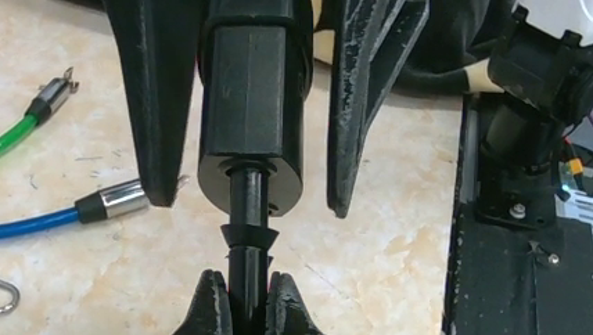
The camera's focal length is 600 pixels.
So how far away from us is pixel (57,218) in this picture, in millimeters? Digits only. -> 469
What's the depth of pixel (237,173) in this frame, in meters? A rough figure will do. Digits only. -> 0.13
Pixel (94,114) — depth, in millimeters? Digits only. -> 594
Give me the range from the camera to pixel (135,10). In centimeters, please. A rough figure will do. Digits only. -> 14
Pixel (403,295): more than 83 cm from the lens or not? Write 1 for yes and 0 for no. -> 0
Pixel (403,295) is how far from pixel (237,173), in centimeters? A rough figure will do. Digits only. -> 37
